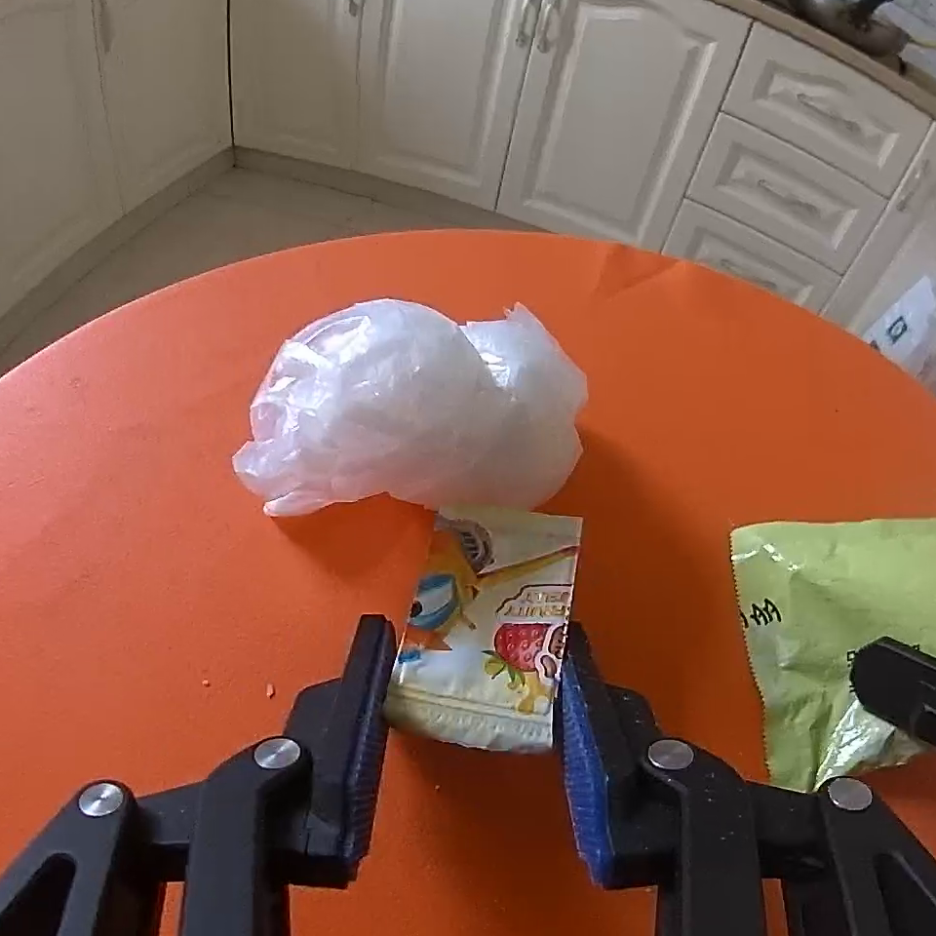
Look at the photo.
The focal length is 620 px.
From the camera's view, would pushing the small cartoon snack packet at pixel 478,668 on its left side make it slide toward the green packet at pixel 819,594?
yes
If the green packet at pixel 819,594 got shoved away from the small cartoon snack packet at pixel 478,668, would it move to the right from the camera's view?
yes
